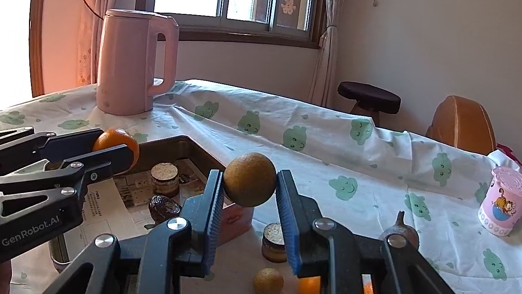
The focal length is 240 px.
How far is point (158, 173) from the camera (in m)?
0.262
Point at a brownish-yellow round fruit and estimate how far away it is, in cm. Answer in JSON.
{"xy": [250, 179], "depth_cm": 10.8}
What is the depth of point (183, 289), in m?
0.159
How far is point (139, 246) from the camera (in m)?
0.068
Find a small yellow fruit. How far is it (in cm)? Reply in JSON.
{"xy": [268, 282], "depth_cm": 15.9}
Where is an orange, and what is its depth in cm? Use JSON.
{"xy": [114, 140], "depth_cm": 15.8}
